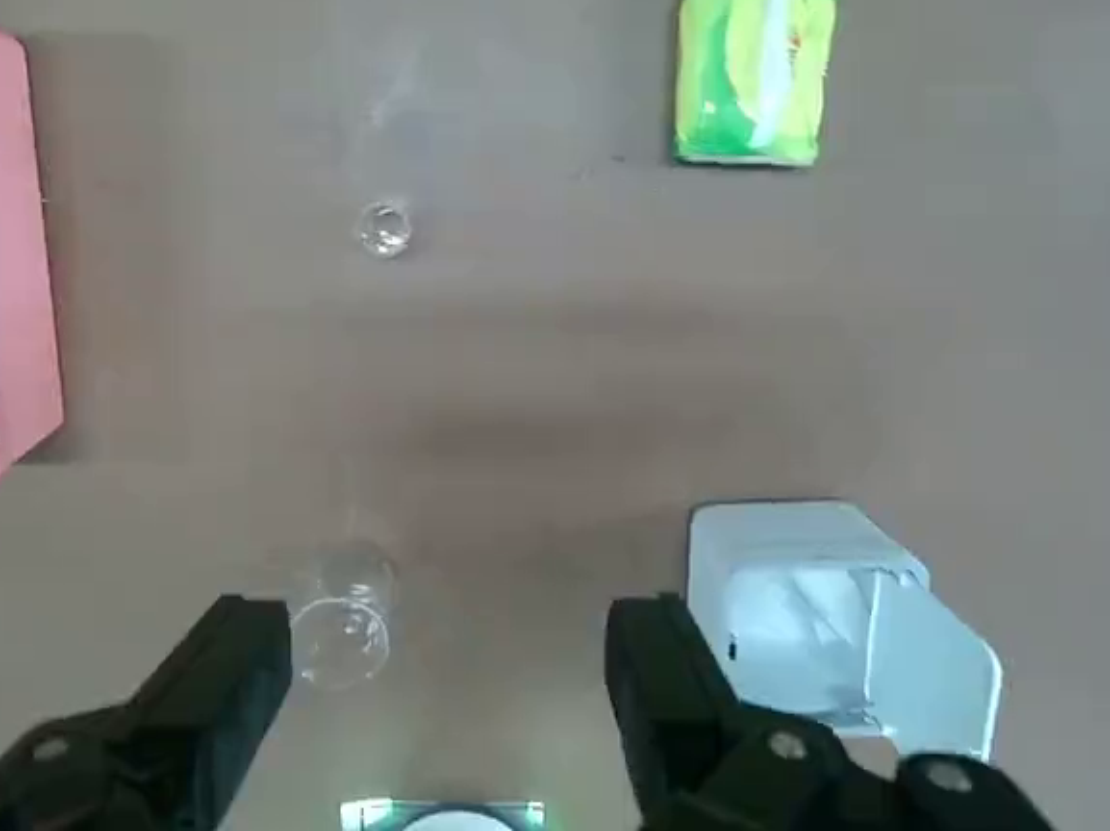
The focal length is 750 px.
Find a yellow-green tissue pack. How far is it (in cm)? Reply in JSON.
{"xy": [756, 14], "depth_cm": 47.7}
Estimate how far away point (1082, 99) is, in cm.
55.3
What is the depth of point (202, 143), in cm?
56.1
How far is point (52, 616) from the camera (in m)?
0.664
